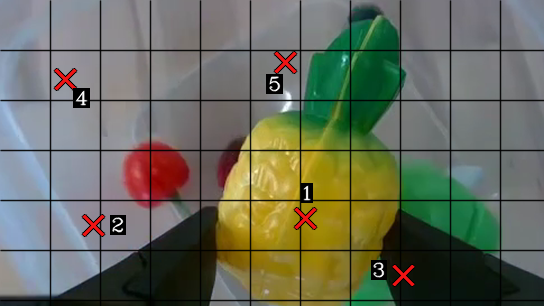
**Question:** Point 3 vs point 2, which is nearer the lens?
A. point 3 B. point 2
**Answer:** A

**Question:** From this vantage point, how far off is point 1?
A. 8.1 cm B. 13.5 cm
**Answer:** A

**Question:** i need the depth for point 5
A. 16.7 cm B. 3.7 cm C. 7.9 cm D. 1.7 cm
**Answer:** A

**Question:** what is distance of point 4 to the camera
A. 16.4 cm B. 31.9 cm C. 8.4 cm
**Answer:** A

